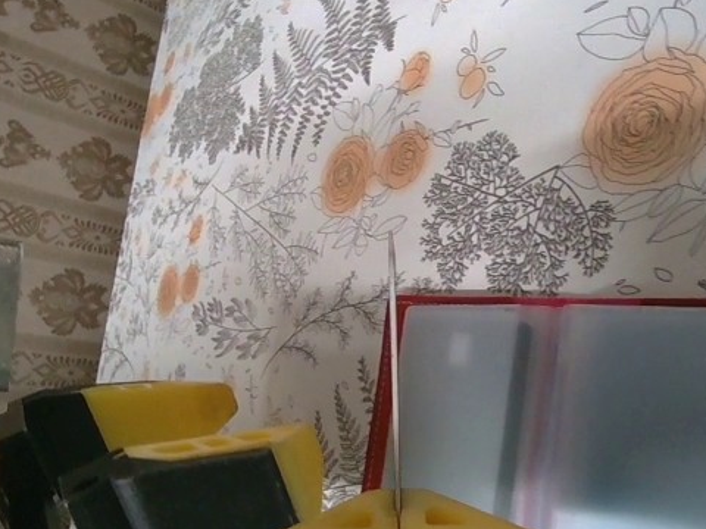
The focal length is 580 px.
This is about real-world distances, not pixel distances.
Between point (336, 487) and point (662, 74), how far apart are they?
0.193 metres

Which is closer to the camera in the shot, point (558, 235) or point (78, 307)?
point (558, 235)

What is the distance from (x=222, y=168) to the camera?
1.327 feet

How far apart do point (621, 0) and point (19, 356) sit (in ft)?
1.942

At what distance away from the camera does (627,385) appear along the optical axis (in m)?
0.145

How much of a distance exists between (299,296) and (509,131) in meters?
0.136

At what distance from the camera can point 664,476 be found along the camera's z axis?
131 millimetres

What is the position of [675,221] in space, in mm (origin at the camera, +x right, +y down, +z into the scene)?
(87, -12, 150)

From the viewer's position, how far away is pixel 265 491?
14.8 centimetres

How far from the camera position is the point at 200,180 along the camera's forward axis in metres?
0.433

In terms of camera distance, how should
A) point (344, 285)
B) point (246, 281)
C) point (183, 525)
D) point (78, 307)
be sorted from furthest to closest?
1. point (78, 307)
2. point (246, 281)
3. point (344, 285)
4. point (183, 525)

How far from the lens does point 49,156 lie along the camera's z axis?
0.602 meters

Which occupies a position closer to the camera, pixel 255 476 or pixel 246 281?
pixel 255 476

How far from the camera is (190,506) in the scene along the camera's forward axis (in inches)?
5.41

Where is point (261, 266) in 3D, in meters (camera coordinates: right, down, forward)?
(-0.052, 0.002, 0.330)

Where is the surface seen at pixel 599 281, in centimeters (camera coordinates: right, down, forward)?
(7.3, 0.5, 16.4)

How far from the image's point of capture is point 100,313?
24.38 inches

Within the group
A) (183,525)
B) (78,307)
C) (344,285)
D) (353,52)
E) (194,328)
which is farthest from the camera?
(78,307)

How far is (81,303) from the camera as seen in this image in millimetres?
609

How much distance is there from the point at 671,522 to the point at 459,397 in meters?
0.074

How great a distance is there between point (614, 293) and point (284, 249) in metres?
0.190

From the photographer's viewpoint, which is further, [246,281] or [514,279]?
[246,281]

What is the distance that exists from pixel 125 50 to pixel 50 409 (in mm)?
529
